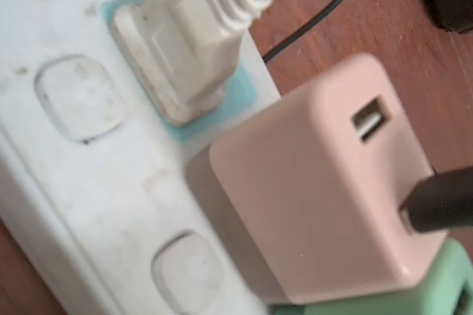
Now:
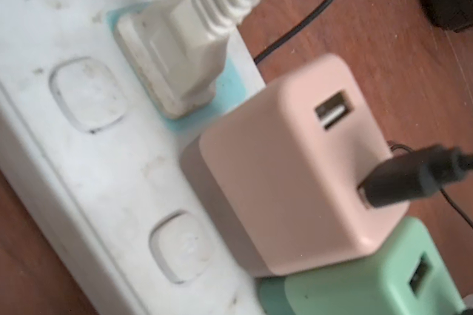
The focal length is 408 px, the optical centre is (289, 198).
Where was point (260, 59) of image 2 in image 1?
[267, 60]
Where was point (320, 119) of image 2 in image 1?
[356, 129]
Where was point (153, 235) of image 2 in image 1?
[155, 261]
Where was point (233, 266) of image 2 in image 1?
[245, 293]
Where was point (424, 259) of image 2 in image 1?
[465, 288]
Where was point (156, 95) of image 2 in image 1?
[159, 99]
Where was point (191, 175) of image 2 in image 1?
[198, 190]
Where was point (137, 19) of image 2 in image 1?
[137, 11]
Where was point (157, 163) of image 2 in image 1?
[160, 177]
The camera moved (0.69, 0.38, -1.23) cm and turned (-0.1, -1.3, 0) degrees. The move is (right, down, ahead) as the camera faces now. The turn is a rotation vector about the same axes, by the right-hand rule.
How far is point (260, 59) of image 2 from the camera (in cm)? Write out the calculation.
Match in image 1: (267, 60)
Lens distortion: small, but non-square pixels can throw off triangulation
Estimated depth ≈ 17.7 cm
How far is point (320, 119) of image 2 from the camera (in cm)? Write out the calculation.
Match in image 1: (356, 129)
Lens distortion: small, but non-square pixels can throw off triangulation
Estimated depth ≈ 9.1 cm
